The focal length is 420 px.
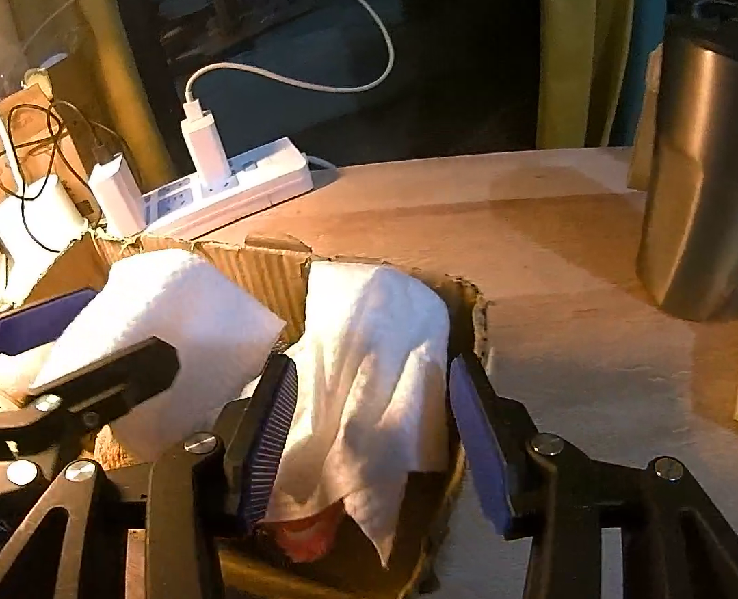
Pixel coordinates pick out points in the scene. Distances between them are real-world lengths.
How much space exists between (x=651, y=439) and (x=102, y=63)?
0.575 metres

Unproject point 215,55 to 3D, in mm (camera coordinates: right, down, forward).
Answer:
(-237, -365, 533)

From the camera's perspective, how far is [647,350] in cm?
19.3

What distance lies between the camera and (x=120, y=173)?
27.2 cm

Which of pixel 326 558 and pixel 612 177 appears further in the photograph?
pixel 612 177

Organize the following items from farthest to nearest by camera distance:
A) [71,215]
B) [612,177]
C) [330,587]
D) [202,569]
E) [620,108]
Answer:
[620,108], [71,215], [612,177], [330,587], [202,569]

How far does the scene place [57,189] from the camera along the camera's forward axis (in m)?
0.316

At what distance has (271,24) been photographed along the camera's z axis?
544 mm

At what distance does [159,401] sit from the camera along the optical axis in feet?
0.470

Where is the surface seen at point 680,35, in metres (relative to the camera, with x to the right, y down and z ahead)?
(0.135, -0.108, 0.116)

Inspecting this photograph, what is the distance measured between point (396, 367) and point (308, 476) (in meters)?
0.048

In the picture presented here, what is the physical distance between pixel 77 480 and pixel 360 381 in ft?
0.309

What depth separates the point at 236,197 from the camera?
326mm

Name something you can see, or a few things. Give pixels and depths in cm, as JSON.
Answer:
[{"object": "steel tumbler", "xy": [721, 176], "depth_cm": 13.3}, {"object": "power strip", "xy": [236, 189], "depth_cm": 32.7}, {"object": "open cardboard box", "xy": [256, 258], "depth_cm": 19.4}]

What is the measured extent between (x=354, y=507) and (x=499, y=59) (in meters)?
0.821

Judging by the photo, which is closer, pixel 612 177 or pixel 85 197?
pixel 612 177

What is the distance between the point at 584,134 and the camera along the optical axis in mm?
694

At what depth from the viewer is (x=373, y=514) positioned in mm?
117
